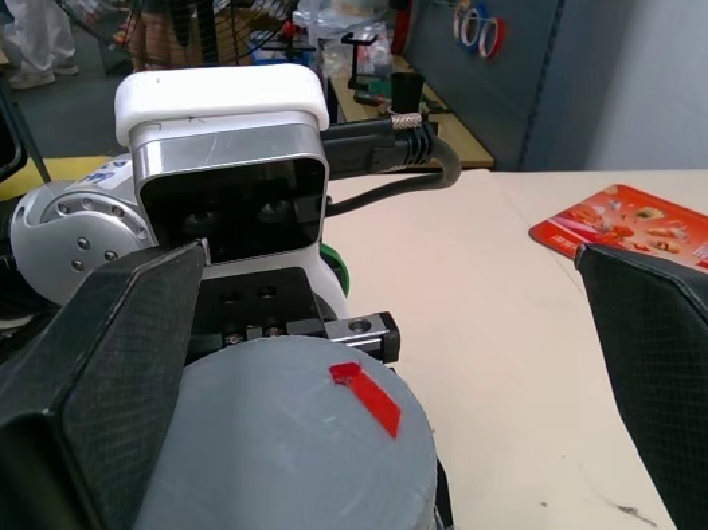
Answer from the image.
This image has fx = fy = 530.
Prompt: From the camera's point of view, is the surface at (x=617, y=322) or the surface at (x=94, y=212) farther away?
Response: Comparing how far the surface at (x=94, y=212) and the surface at (x=617, y=322) are from the camera, the farther is the surface at (x=94, y=212).

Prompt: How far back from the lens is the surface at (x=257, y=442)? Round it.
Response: By my estimate, the surface at (x=257, y=442) is 0.08 metres from the camera.

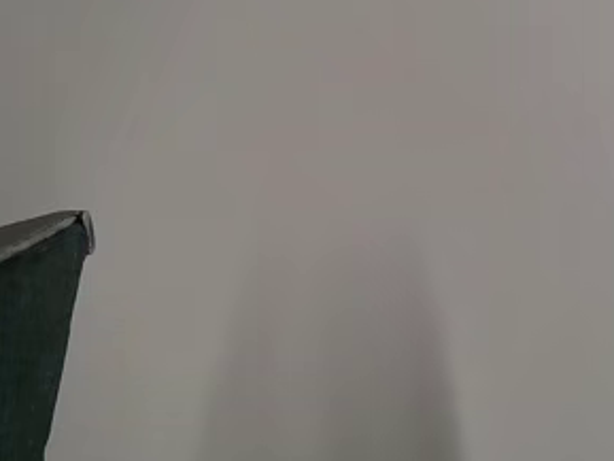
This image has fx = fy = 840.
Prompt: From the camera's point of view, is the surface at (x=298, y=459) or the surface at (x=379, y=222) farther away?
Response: Comparing how far the surface at (x=379, y=222) and the surface at (x=298, y=459) are from the camera, the farther is the surface at (x=379, y=222).

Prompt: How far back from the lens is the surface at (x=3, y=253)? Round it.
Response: By my estimate, the surface at (x=3, y=253) is 0.08 metres from the camera.

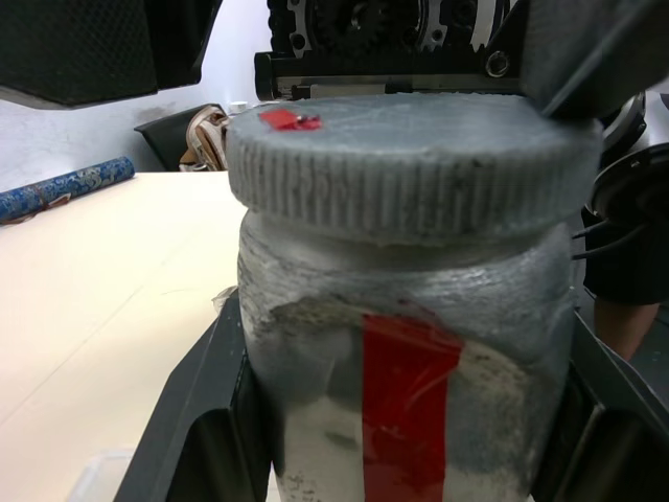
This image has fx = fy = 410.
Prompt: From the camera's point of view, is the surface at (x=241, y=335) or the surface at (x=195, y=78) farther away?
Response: Comparing how far the surface at (x=195, y=78) and the surface at (x=241, y=335) are from the camera, the farther is the surface at (x=195, y=78).

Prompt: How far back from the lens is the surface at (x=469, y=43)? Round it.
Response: By my estimate, the surface at (x=469, y=43) is 0.10 metres from the camera.

